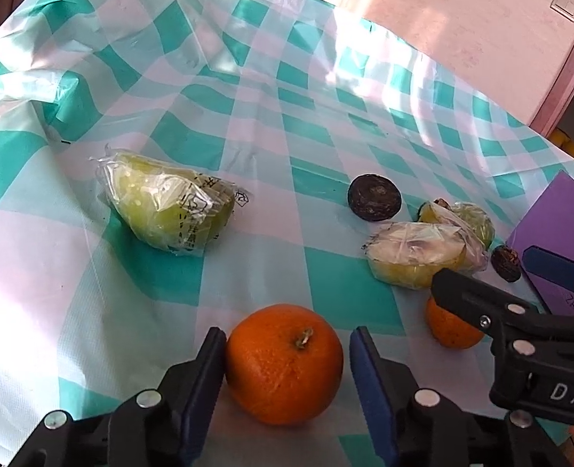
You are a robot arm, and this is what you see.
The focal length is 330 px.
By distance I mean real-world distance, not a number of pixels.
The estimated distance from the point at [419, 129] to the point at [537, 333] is 0.57 metres.
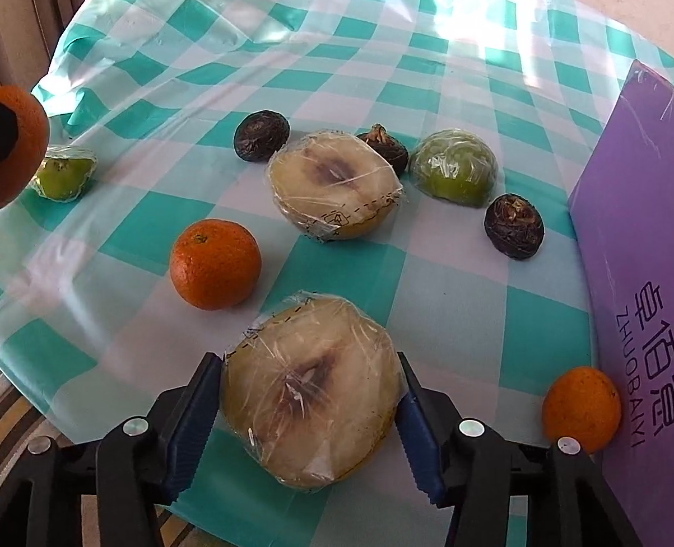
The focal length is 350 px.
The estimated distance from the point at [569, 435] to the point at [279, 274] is 0.15 metres.
